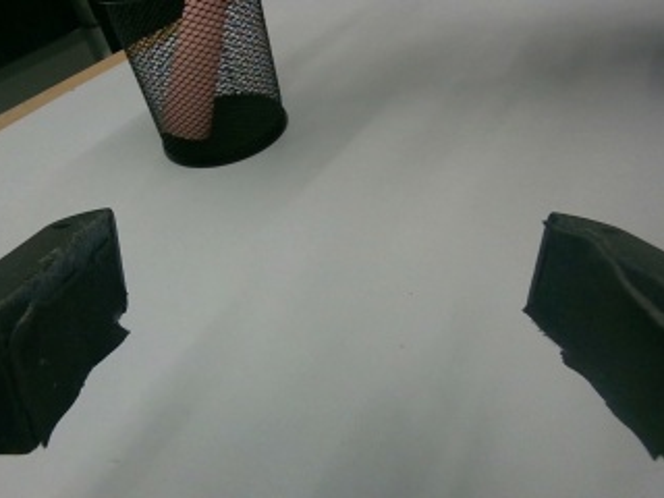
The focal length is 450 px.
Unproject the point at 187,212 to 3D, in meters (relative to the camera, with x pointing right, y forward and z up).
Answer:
(-0.078, 0.236, 0.019)

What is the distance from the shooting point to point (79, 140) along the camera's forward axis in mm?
317

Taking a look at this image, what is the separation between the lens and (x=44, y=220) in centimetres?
24.7

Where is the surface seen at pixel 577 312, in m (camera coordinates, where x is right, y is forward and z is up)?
(0.042, 0.081, -0.011)

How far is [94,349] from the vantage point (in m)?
0.08

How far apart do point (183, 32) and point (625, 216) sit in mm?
223

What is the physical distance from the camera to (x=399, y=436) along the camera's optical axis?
139 mm

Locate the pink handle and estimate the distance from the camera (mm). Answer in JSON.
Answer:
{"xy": [194, 73], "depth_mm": 241}

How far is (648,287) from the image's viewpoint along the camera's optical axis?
6.8 centimetres

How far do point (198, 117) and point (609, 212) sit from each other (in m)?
0.21

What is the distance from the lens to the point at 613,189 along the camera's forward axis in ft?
0.69

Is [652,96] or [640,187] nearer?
[640,187]

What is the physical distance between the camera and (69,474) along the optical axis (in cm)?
14.0

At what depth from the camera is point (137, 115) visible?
33.4cm

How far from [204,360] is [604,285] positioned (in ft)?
0.44

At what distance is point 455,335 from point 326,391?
0.05 meters

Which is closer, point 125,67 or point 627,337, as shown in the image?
point 627,337

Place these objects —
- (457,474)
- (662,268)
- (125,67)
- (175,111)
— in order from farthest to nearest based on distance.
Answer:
1. (125,67)
2. (175,111)
3. (457,474)
4. (662,268)
